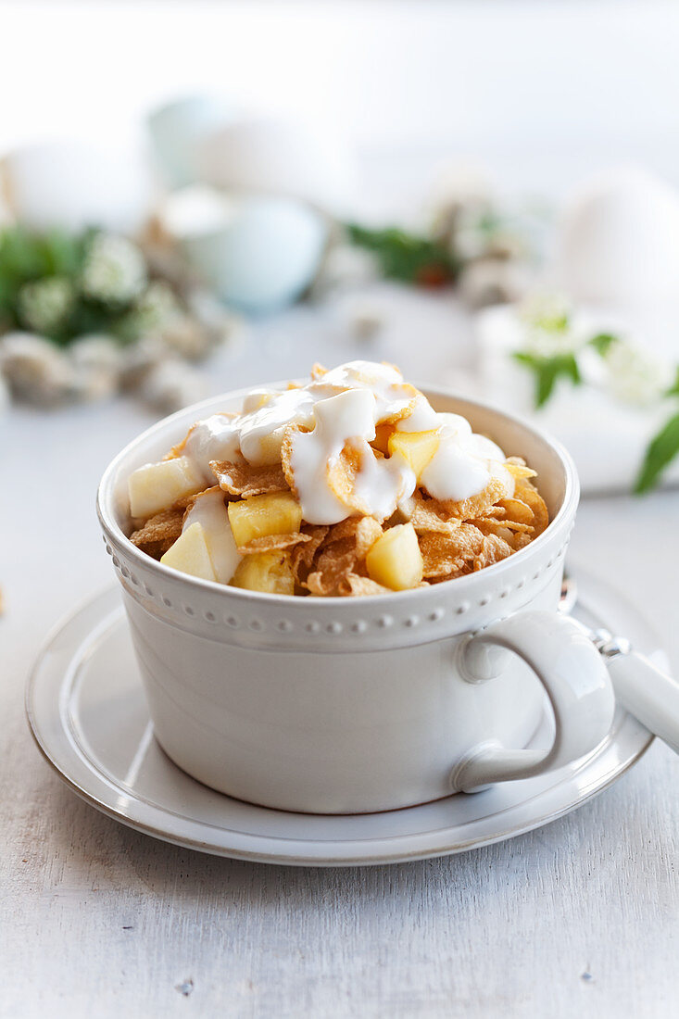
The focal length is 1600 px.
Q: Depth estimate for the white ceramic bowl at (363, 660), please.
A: Its depth is about 34.8 centimeters.
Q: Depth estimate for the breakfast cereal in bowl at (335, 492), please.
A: Its depth is about 35.7 centimeters.
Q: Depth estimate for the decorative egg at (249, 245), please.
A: Its depth is about 62.1 centimeters.
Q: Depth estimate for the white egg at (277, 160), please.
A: Its depth is about 65.1 centimeters.
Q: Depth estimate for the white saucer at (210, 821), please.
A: Its depth is about 36.2 centimeters.
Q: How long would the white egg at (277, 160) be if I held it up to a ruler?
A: About 6.4 centimeters, I think.
